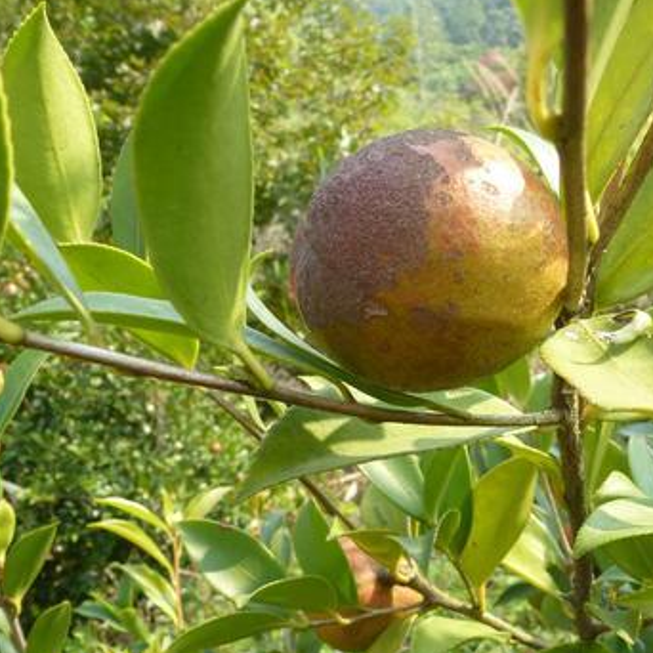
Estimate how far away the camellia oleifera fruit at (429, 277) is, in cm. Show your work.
Edge pixels: (291, 260), (568, 260)
Physical span ≈ 3.8 cm
Span in the image = 568 − 291 = 277 px
Focal length ≈ 990 px
Distance = focal length × physical span ÷ span in the image = 990 × 3.8 ÷ 277 = 13.6 cm
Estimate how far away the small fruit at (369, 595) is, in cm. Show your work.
Edge pixels: (340, 539), (422, 602)
Physical span ≈ 2.7 cm
Span in the image = √((422 − 340)² + (602 − 539)²) = 103 px
Distance = focal length × physical span ÷ span in the image = 990 × 2.7 ÷ 103 = 26.0 cm
